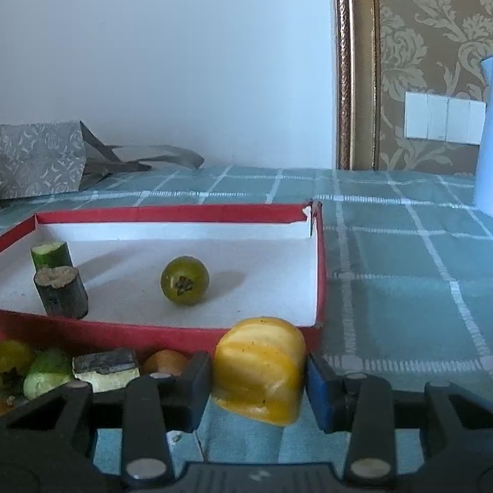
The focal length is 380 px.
The camera sees the green tomato at (185, 279) at a depth of 10.2 inches.
Width-wise, the green tomato at (185, 279) comes in at 1.3 inches.
